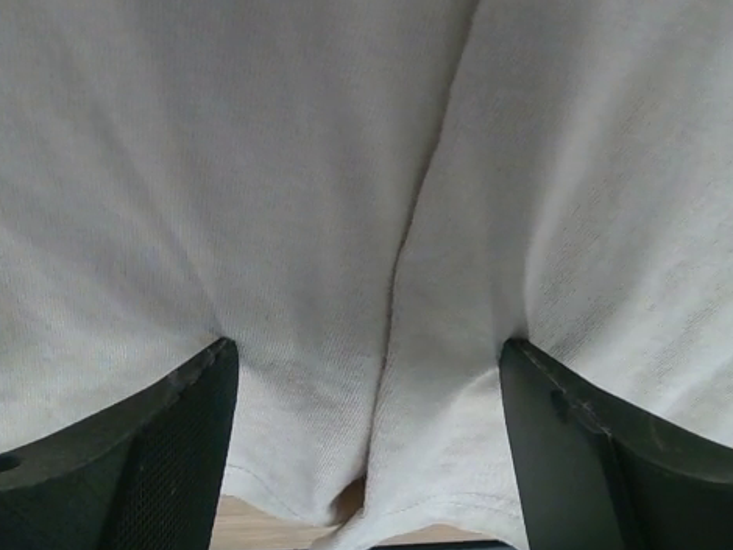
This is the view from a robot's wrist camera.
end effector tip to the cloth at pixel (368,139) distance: 6 cm
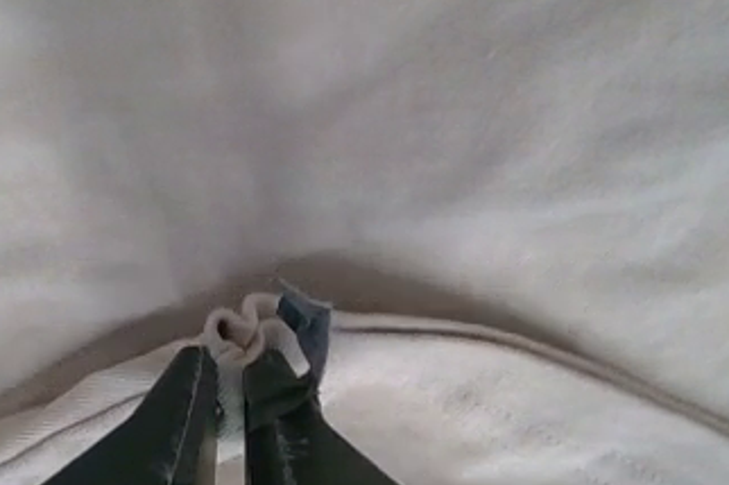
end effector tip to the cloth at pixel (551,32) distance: 7 cm
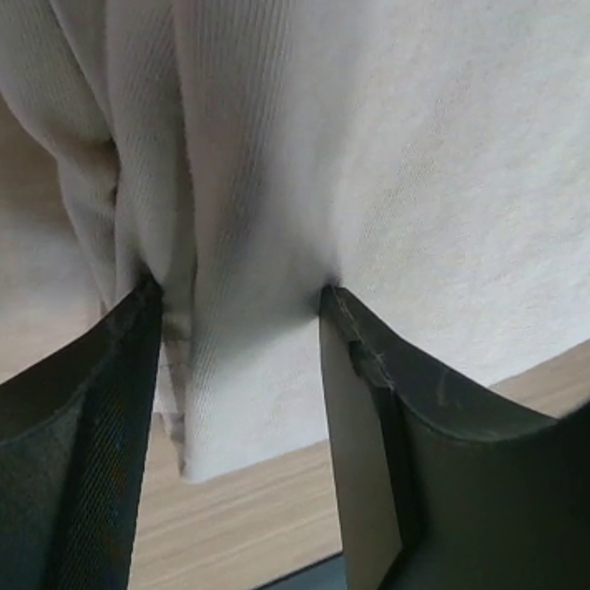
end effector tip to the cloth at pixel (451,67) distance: 7 cm
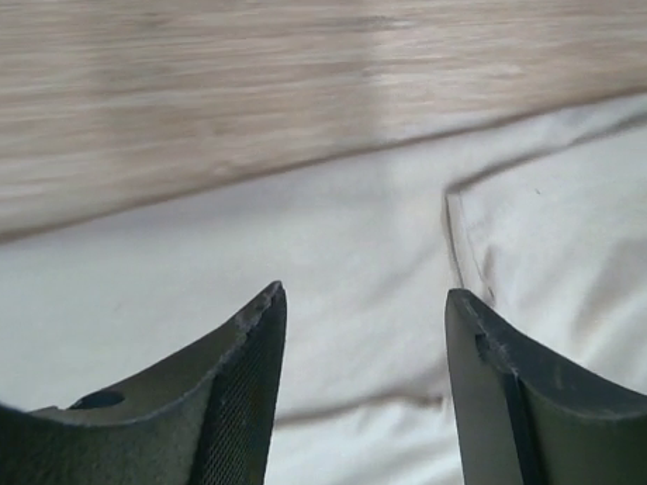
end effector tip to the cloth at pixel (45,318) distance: 14 cm
